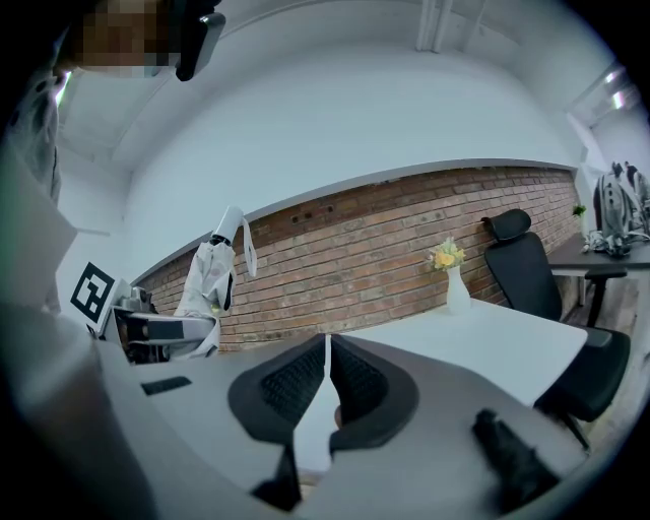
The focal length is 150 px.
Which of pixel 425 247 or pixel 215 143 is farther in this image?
pixel 215 143

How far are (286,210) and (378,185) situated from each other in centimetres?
50.8

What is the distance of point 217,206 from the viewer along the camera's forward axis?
717 millimetres

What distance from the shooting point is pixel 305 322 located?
0.765m

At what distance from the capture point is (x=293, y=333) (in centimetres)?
77.3

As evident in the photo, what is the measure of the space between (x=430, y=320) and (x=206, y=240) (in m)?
1.280

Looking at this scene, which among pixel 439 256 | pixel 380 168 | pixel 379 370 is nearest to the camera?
pixel 379 370

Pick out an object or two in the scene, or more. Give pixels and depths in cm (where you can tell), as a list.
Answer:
- umbrella (206,271): 15.9 cm
- table (497,341)
- brick wall (386,244): 71.6 cm

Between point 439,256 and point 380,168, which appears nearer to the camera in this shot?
point 439,256

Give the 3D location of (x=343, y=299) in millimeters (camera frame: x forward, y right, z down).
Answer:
(738, 84, 193)

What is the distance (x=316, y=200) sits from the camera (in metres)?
0.783

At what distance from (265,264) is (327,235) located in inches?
14.89

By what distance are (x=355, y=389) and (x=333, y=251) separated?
0.695 meters

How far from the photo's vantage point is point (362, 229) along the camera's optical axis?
0.738m

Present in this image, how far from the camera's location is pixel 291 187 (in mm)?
653

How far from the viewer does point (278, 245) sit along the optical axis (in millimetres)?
807

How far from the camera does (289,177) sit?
0.655 meters

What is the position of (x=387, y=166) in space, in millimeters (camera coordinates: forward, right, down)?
(589, 267, -414)
